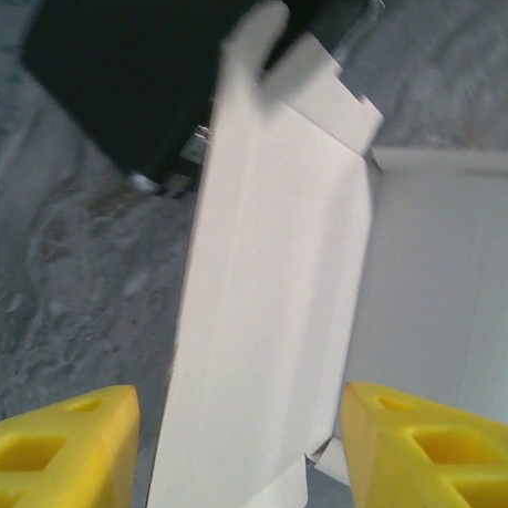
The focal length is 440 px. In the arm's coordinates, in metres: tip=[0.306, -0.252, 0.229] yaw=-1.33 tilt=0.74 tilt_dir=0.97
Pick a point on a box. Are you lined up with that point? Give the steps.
Box: at (458, 315)
Spot straight below the gripper: (412, 324)
Error right in the image: about 0.027 m
Error up in the image: about 0.007 m
Image right, in the arm's axes = (cos(yaw), sin(yaw)) = (cos(-1.33), sin(-1.33)) = (0.238, -0.971)
Image up, in the arm's axes = (-sin(yaw), cos(yaw)) = (0.971, 0.238)
Move = error right * image right + error up * image up = 0.027 * (0.238, -0.971) + 0.007 * (0.971, 0.238) = (0.013, -0.025) m
Goal = tip + move = (0.306, -0.252) + (0.013, -0.025) = (0.319, -0.277) m
Distance to move = sqrt(0.013^2 + (-0.025)^2) = 0.028 m
Lined up (within 0.02 m)? 0.028 >= 0.02, so no
